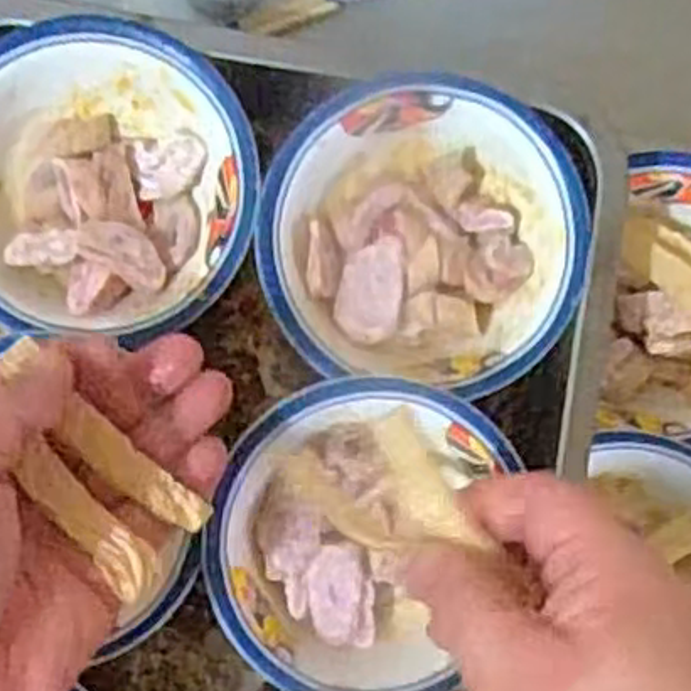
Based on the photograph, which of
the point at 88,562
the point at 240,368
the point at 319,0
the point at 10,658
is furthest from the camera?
the point at 319,0

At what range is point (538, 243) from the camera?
17.83 inches

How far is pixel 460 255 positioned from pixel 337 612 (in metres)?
0.15

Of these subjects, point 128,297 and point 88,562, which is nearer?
point 88,562

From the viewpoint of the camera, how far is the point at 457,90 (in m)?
0.43

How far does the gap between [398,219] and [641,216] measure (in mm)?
116

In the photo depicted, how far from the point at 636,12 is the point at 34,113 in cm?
30.0

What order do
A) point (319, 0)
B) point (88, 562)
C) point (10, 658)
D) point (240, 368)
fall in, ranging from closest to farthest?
1. point (10, 658)
2. point (88, 562)
3. point (240, 368)
4. point (319, 0)

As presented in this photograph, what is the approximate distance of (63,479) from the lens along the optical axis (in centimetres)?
34.7

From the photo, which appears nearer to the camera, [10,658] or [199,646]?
[10,658]

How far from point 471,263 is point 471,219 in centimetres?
1.9

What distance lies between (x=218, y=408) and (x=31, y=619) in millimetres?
99

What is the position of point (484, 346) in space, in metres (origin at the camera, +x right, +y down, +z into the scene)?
(0.056, 0.001, 0.449)

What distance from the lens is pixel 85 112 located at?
454 mm

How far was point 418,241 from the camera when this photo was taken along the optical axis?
1.481 ft

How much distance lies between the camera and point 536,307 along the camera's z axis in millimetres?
444

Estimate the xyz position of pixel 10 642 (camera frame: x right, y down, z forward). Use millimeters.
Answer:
(-98, 87, 311)

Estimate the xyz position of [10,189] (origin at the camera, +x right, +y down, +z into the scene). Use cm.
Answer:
(-13.8, -6.4, 44.6)

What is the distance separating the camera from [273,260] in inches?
17.06

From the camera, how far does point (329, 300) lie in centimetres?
45.1

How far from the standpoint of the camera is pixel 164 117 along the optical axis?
0.45m

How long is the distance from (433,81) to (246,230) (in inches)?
3.64

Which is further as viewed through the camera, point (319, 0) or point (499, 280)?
point (319, 0)
